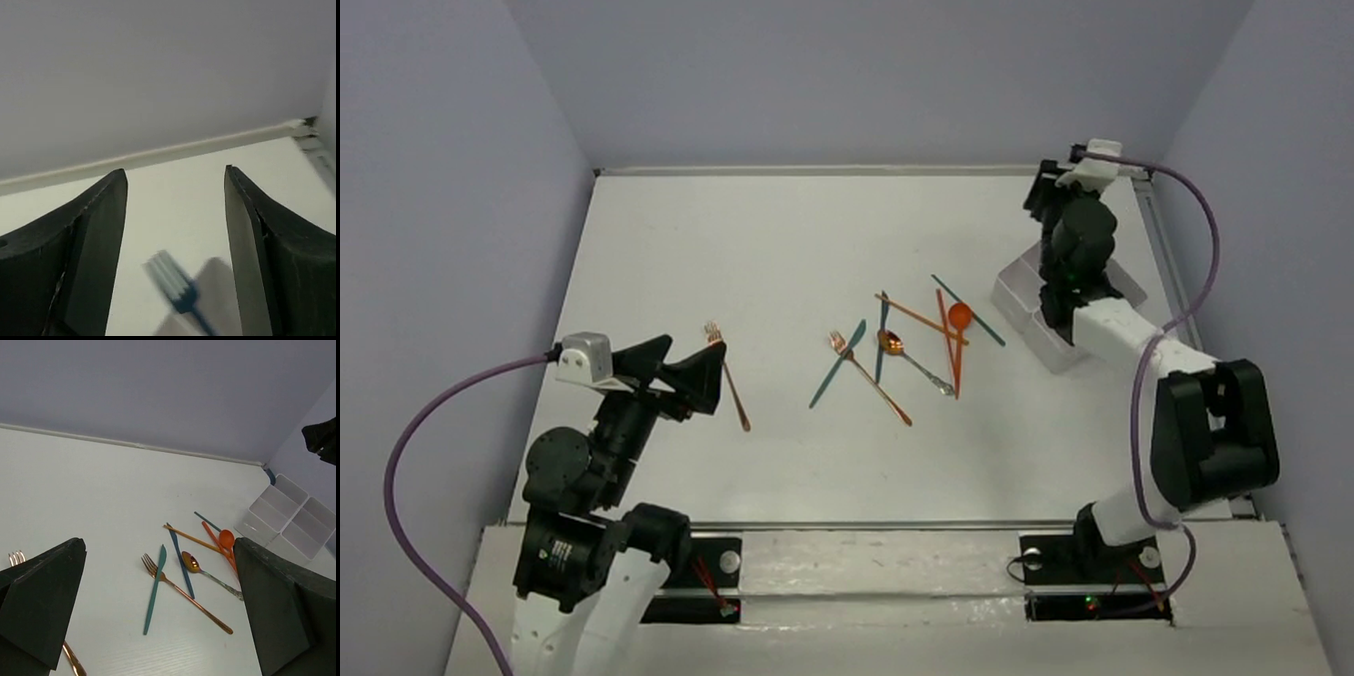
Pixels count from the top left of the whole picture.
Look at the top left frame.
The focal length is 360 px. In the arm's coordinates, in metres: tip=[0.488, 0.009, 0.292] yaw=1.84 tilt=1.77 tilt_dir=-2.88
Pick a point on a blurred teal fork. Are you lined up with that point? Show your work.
Blurred teal fork: pixel (178, 292)
Where the gripper would land if lowered vertically: (188, 332)
Error right in the picture ≈ -0.005 m
Error up in the picture ≈ 0.022 m
Picture right, in the arm's axes = (cos(yaw), sin(yaw)) = (cos(1.84), sin(1.84)) = (-0.266, 0.964)
Picture up, in the arm's axes = (-sin(yaw), cos(yaw)) = (-0.964, -0.266)
Move = error right × picture right + error up × picture up = -0.005 × (-0.266, 0.964) + 0.022 × (-0.964, -0.266) = (-0.020, -0.011) m
New position = tip + move = (0.488, 0.009) + (-0.020, -0.011) = (0.468, -0.002) m
Distance to move = √((-0.020)² + (-0.011)²) = 0.023 m
Lined up (within 0.02 m)? 0.023 ≥ 0.02, so no
